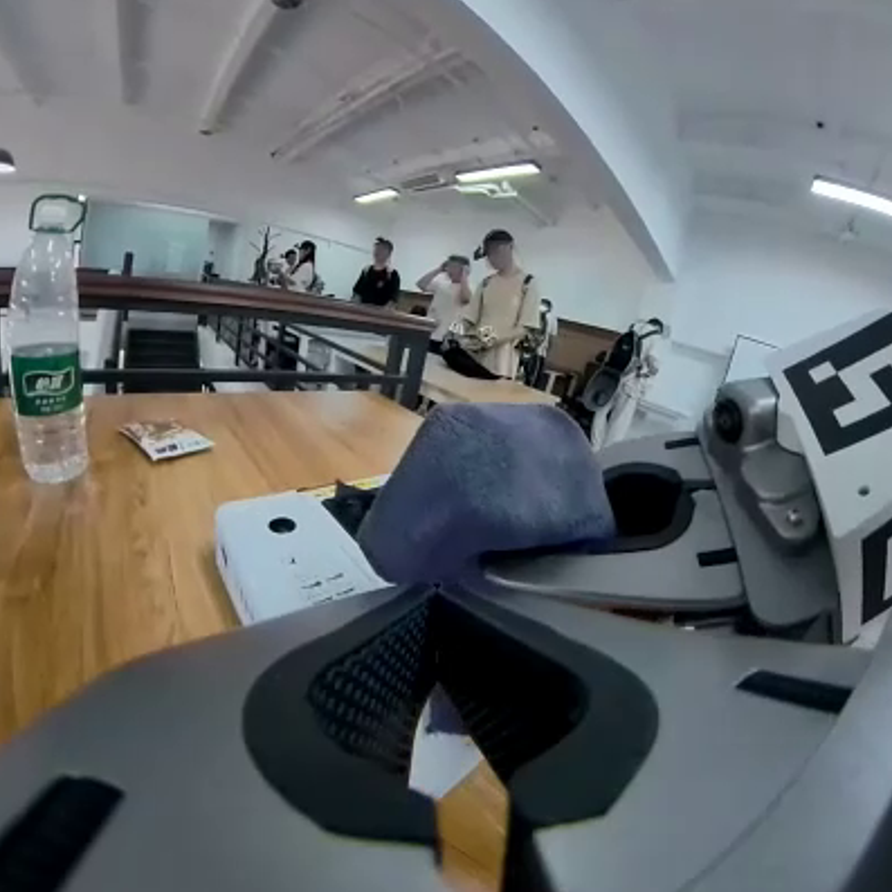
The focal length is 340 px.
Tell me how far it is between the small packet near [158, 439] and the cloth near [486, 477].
520 mm
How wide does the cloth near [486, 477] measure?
53 mm
